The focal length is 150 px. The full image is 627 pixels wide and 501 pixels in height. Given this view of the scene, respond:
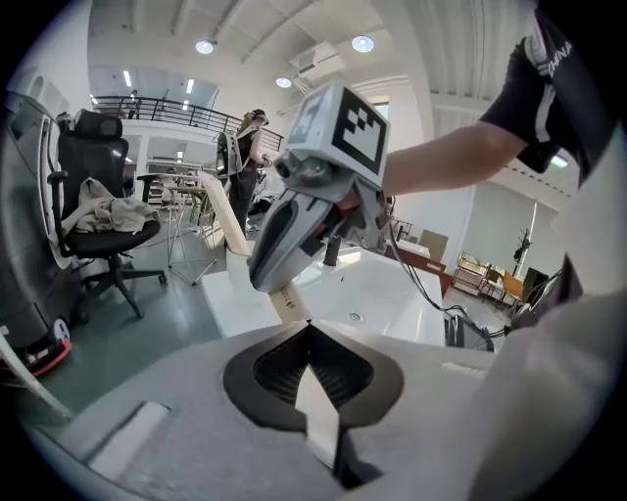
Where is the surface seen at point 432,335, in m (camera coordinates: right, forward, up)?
(0.241, 0.218, -0.172)

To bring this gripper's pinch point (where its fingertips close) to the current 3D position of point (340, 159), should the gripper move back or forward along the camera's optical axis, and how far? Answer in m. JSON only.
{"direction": "back", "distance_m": 0.023}

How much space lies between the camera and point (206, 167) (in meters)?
4.62

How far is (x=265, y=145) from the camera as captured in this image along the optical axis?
17.426 feet

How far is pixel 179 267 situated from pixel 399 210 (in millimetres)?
4189

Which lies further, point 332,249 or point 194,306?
point 194,306

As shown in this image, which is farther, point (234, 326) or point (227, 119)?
point (227, 119)

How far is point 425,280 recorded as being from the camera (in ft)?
1.54

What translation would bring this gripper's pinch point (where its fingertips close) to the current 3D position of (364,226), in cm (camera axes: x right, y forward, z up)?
(4.6, 3.1, 7.5)

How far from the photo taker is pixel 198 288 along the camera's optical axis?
2.895 ft

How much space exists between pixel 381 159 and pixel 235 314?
0.26 m

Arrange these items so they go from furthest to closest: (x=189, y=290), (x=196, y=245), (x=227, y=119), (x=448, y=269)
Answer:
1. (x=227, y=119)
2. (x=448, y=269)
3. (x=196, y=245)
4. (x=189, y=290)

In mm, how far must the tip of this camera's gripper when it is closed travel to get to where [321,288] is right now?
249

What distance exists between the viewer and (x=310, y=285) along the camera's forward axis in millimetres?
350

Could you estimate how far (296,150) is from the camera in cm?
11.4

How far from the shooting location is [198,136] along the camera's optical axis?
140.30 inches

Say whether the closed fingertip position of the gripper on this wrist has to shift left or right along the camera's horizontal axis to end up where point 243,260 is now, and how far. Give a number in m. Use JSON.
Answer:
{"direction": "left", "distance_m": 0.099}

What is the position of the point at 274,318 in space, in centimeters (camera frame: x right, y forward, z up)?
(-5.4, 21.0, -10.7)

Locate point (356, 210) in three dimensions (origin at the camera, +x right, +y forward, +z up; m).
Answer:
(0.042, 0.131, 0.034)

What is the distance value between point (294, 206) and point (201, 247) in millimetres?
1897

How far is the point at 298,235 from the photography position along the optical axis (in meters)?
0.12

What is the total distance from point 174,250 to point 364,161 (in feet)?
6.40

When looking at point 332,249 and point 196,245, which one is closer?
point 332,249

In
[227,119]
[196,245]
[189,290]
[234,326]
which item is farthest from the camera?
[227,119]

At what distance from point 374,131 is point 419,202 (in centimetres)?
402.5

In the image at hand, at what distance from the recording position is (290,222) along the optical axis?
0.13 metres

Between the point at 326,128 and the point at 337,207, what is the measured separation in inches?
2.54
